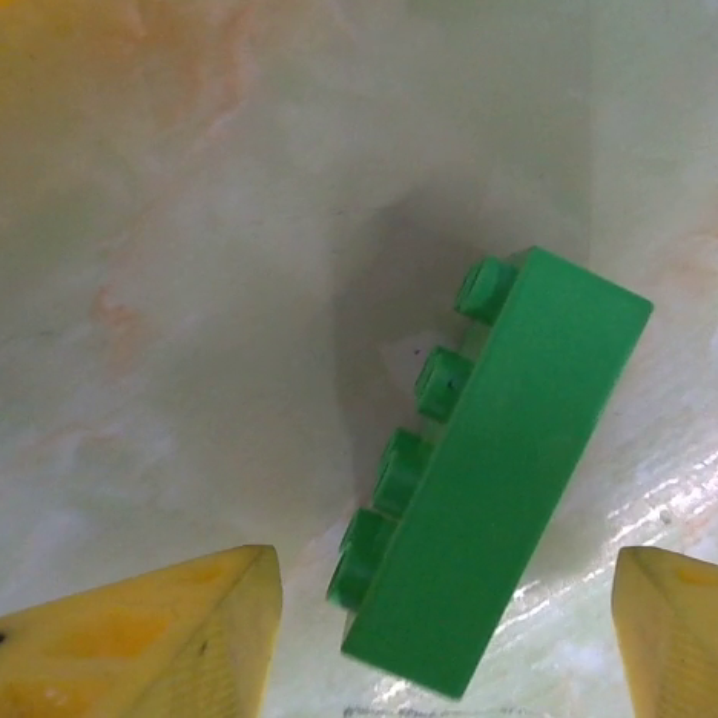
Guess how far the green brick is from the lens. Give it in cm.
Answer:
8.4 cm.
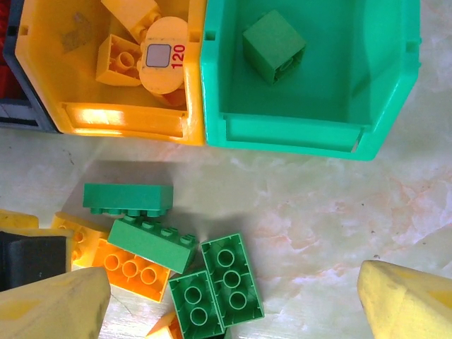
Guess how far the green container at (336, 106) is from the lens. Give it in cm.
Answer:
22.5 cm.
